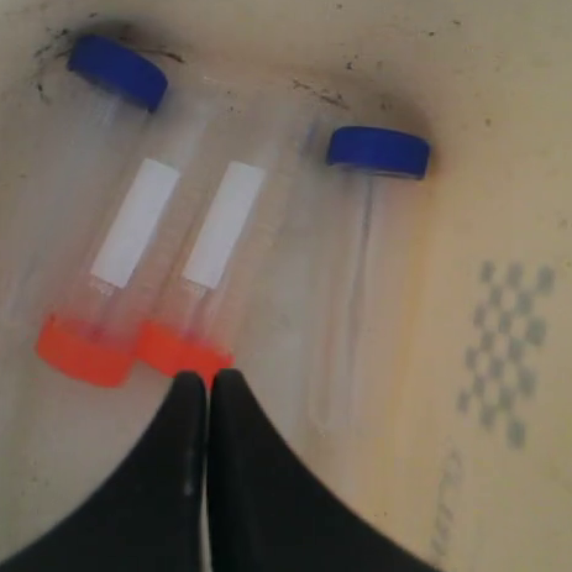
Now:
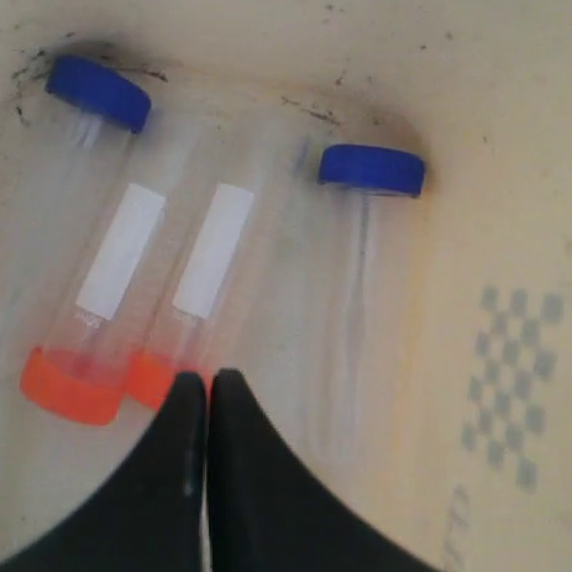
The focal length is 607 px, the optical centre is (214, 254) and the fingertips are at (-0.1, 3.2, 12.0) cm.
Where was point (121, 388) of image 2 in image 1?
[133, 353]
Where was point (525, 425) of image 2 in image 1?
[517, 388]
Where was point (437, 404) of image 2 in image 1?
[435, 373]
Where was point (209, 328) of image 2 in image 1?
[217, 298]
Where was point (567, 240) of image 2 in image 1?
[562, 218]
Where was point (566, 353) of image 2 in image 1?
[557, 321]
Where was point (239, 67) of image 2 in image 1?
[253, 50]
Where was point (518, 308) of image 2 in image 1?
[513, 281]
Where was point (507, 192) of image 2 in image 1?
[506, 171]
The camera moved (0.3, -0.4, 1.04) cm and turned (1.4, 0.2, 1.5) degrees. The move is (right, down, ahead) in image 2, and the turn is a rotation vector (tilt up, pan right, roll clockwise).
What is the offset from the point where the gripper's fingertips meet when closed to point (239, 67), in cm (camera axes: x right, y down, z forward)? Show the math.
Match in image 1: (253, 50)
Lens distortion: small
Without the rotation = (253, 50) rotated by (-1.4, -0.2, -1.5) degrees = (245, 66)
Shift in x = 245 - 239 = 6 px, too small to triangulate
Estimated depth ≈ 20.6 cm
Right of the camera = (x - centre x) × depth / focal length = (239 - 214) × 20.6 / 607 = 0.8 cm
Down from the camera = (y - centre y) × depth / focal length = (67 - 254) × 20.6 / 607 = -6.3 cm
From the fingertips = (right, down, depth) - fingertips = (0.8, -6.3, 20.6) - (-0.1, 3.2, 12.0) = (0.9, -9.5, 8.6) cm
Is that point where the fingertips would close? no
